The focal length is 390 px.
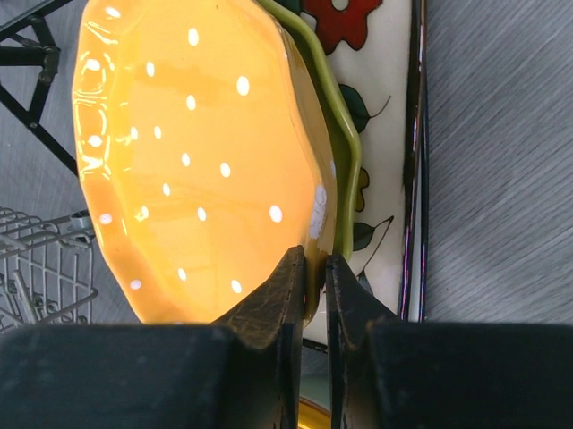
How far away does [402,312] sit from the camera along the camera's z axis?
0.620 ft

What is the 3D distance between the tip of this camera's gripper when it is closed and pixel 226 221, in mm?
46

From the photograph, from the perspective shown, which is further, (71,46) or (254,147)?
(71,46)

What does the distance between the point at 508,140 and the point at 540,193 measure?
28 mm

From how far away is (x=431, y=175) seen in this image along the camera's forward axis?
0.629 feet

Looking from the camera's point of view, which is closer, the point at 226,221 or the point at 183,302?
the point at 226,221

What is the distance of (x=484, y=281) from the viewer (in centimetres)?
19.1

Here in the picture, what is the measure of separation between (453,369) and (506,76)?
6.65 inches

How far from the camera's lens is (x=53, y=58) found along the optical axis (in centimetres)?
33.3

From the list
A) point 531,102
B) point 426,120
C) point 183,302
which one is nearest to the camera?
point 531,102

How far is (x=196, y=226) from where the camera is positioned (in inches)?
7.42

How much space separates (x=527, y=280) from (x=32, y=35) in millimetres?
387

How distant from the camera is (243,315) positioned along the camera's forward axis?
85 millimetres

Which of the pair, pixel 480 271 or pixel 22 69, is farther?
pixel 22 69

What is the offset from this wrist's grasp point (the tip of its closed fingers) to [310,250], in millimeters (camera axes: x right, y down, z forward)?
(-3, -5, -14)

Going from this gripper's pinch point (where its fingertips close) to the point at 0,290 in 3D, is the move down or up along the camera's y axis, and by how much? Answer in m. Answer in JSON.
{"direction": "down", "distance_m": 0.098}

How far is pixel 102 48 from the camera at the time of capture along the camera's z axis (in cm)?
19.7

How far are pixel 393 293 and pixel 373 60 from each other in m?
0.111

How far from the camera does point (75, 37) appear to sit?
32.1 centimetres

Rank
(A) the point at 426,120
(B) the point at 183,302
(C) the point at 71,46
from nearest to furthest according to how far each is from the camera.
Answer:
(A) the point at 426,120 → (B) the point at 183,302 → (C) the point at 71,46

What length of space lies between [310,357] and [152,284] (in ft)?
0.338

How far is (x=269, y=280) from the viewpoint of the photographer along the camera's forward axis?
0.111 metres

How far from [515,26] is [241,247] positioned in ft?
0.489

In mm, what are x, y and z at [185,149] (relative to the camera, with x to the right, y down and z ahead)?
(-45, -29, 178)

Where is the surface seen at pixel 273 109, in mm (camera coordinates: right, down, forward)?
(-4, -38, 140)

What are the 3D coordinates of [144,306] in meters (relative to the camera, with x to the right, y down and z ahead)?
(-0.081, 0.053, 0.231)

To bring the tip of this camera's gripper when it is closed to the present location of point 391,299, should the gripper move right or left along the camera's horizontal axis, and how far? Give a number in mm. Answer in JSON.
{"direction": "right", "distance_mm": 42}
